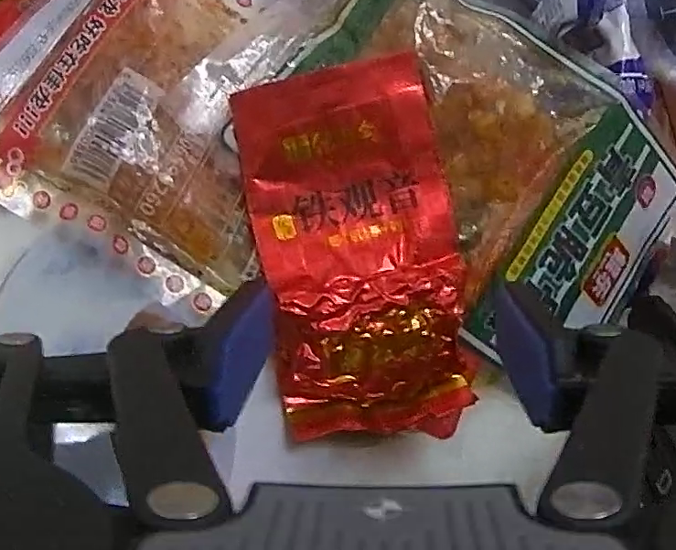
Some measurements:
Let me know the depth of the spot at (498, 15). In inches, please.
8.2 inches
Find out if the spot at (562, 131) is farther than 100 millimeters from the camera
yes
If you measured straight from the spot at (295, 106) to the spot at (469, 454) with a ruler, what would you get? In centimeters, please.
11.5 centimeters
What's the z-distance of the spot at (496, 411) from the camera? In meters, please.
0.211 meters
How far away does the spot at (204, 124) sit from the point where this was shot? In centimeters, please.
18.4 centimeters
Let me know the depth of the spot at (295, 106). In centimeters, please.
18.3 centimeters
